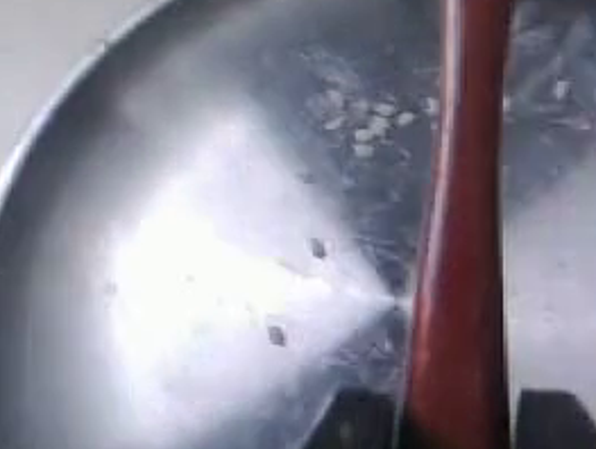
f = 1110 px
Say the depth of the reddish-brown wooden spoon at (x=467, y=14). (Unit: centimeters)

11.9

Say the depth of the spot at pixel (x=155, y=252). (Unit: centimeters)

27.7

Say the depth of the spot at pixel (x=445, y=311). (Unit: centimeters)

10.8

Say the depth of the spot at pixel (x=474, y=230). (Unit: centimeters)

11.1

Say the depth of the spot at pixel (x=384, y=100). (Unit: centimeters)

27.8

